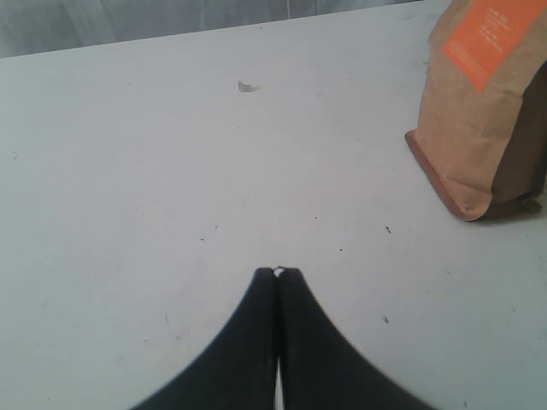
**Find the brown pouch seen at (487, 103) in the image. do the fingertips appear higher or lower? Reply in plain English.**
The fingertips are lower in the image.

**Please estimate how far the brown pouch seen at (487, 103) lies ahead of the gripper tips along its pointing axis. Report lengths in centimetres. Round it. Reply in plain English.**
The approach depth from the fingertips to the brown pouch seen at (487, 103) is about 17 cm.

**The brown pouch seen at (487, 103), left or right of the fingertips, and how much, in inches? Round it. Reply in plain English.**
The off-center distance of the brown pouch seen at (487, 103) from the gripper centerline is 5 in right.

